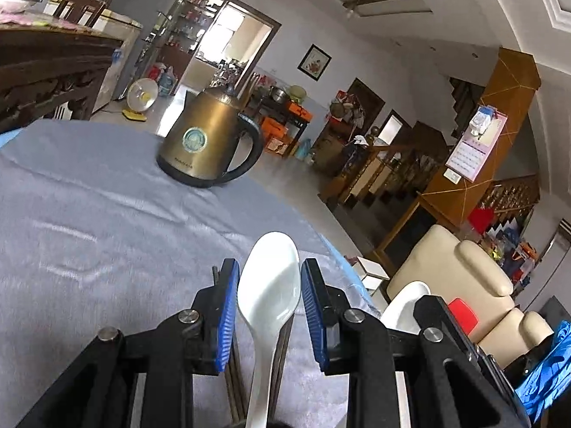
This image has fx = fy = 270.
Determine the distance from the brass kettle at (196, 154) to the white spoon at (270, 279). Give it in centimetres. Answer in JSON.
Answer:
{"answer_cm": 45}
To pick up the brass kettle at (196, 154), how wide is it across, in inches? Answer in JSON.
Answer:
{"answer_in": 9}
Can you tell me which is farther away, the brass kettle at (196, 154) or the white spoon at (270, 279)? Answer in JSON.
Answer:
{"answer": "brass kettle"}
